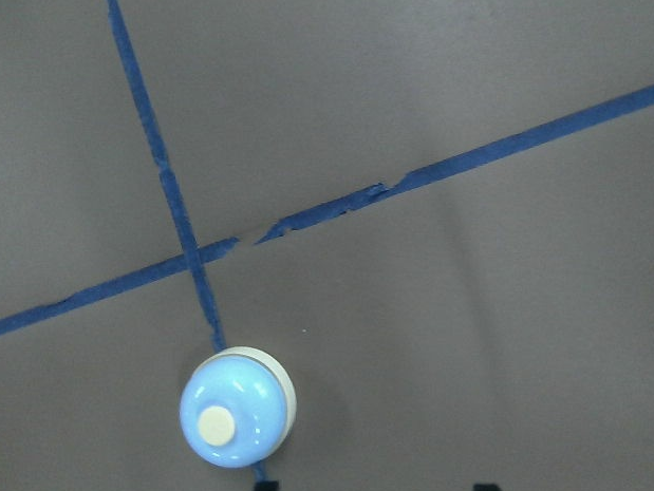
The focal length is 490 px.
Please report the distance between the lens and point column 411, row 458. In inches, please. 11.0 inches
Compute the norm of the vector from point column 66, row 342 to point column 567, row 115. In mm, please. 333 millimetres
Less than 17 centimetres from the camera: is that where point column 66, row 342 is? No
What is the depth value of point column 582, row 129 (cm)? 26.5 centimetres
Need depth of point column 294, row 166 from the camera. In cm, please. 29.0 centimetres
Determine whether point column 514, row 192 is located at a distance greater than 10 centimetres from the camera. Yes
